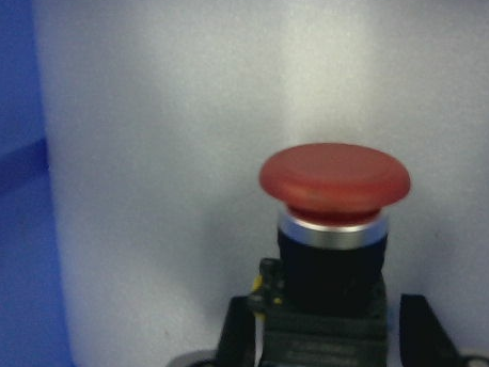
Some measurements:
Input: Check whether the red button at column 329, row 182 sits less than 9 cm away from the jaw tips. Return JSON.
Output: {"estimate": true}
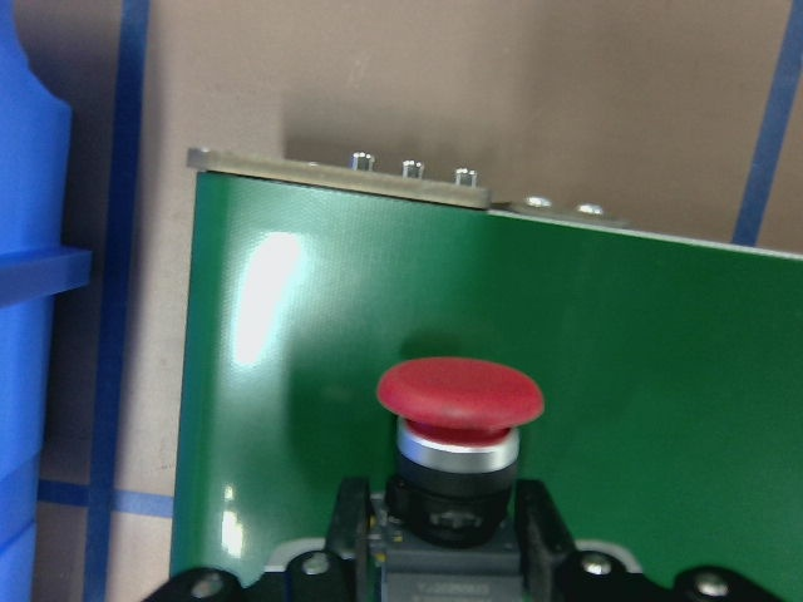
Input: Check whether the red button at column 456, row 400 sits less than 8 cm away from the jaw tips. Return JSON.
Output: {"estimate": true}
